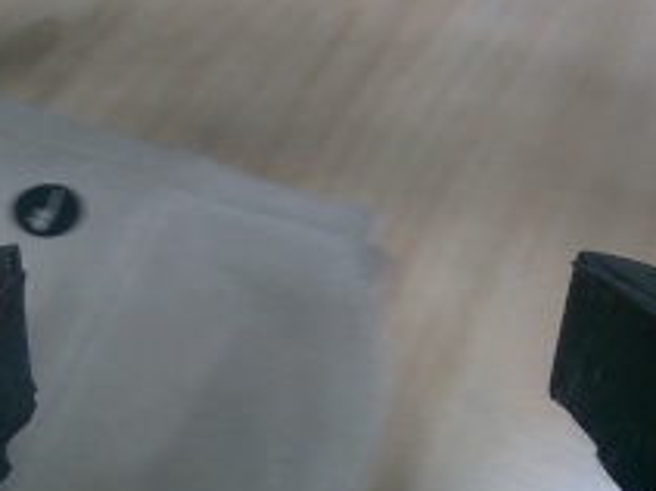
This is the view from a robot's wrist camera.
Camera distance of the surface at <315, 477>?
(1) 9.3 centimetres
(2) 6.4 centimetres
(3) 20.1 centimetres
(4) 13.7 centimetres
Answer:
4
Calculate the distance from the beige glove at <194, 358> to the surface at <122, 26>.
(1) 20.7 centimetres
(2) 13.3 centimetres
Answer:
2
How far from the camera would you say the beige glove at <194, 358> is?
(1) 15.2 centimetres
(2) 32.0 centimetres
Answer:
1
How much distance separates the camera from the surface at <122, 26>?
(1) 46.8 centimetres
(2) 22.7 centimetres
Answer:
2
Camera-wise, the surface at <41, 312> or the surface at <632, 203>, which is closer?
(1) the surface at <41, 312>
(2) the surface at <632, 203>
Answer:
1
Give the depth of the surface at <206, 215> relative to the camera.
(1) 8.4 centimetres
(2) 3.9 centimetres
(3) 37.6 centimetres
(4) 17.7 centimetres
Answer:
4
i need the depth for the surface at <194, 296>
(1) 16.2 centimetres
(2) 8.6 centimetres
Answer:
1
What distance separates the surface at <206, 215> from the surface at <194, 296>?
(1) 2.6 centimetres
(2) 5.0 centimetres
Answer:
1
